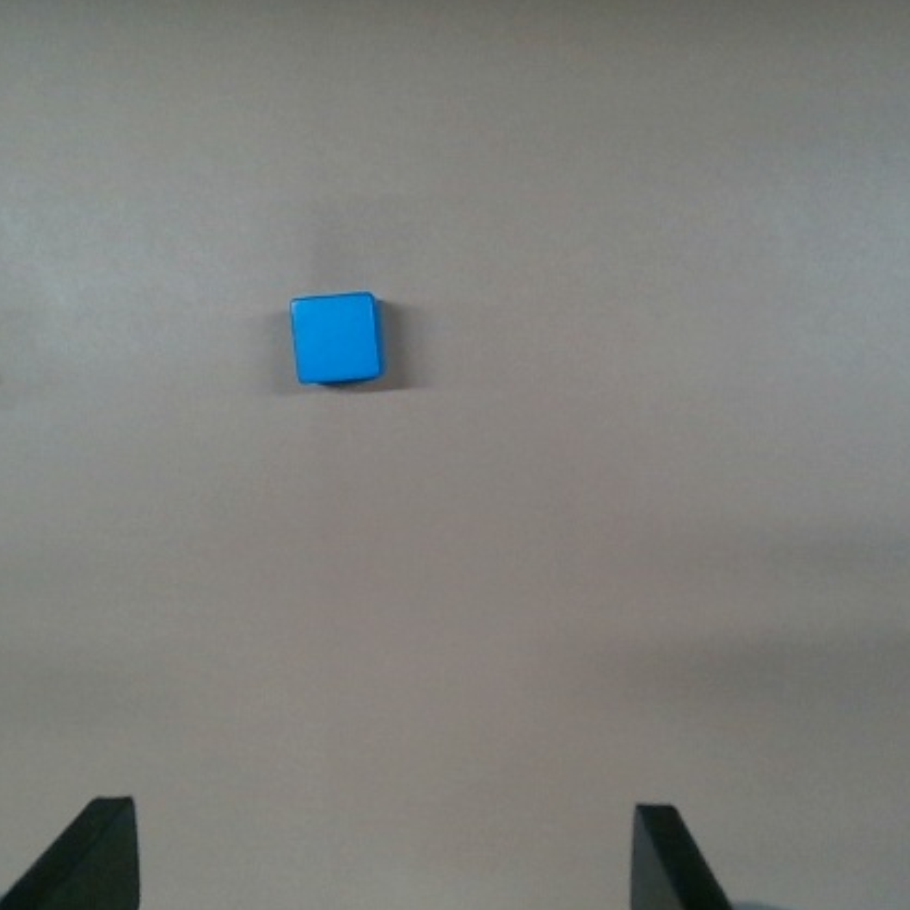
### In image space from the wrist cam, does the gripper go up or down toward the blue cube at column 336, row 327?
Up

### Looking at the image, how far left or right of the fingertips is the blue cube at column 336, row 327?
52 mm to the left

### Along the approach axis, how far is the blue cube at column 336, row 327 ahead of the jaws?
345 mm

